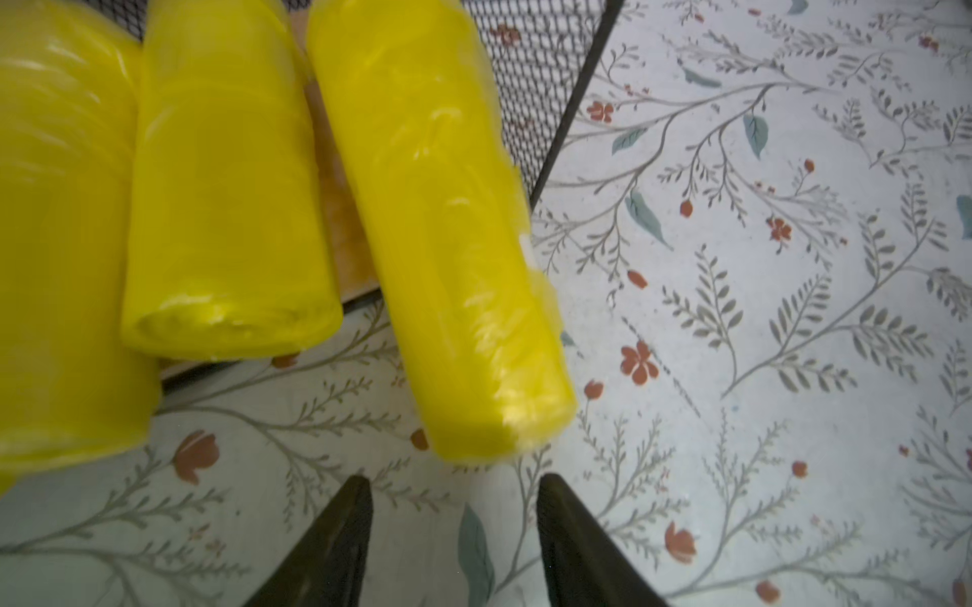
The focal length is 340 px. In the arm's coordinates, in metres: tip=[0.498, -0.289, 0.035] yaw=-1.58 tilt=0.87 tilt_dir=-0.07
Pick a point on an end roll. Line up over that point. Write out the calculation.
End roll: pixel (447, 235)
Spot straight below the gripper: (458, 486)
Error right in the picture ≈ -0.006 m
Error up in the picture ≈ 0.056 m
Picture right, in the arm's axes = (cos(yaw), sin(yaw)) = (cos(-1.58), sin(-1.58)) = (-0.009, -1.000)
Picture up, in the arm's axes = (-sin(yaw), cos(yaw)) = (1.000, -0.009)
Move = error right × picture right + error up × picture up = -0.006 × (-0.009, -1.000) + 0.056 × (1.000, -0.009) = (0.056, 0.005) m
Goal = tip + move = (0.498, -0.289) + (0.056, 0.005) = (0.554, -0.284) m
Distance to move = √(0.056² + 0.005²) = 0.056 m
Lined up before moving (within 0.02 m)? 0.056 ≥ 0.02, so no
